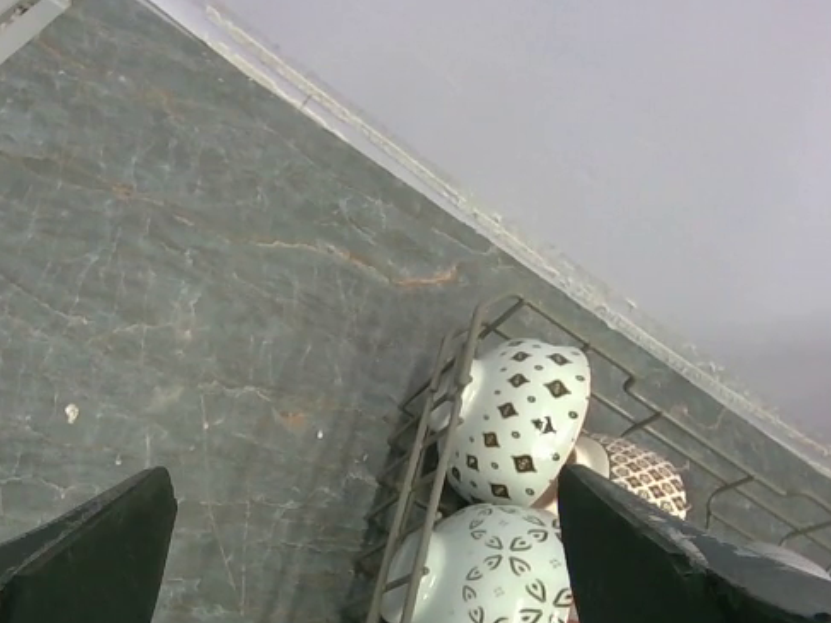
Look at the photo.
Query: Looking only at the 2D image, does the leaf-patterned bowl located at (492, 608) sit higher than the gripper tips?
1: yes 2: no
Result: 2: no
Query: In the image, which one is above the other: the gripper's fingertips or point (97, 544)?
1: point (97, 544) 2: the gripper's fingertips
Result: 2: the gripper's fingertips
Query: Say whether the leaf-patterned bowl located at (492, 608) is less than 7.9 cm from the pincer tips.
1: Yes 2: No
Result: 2: No
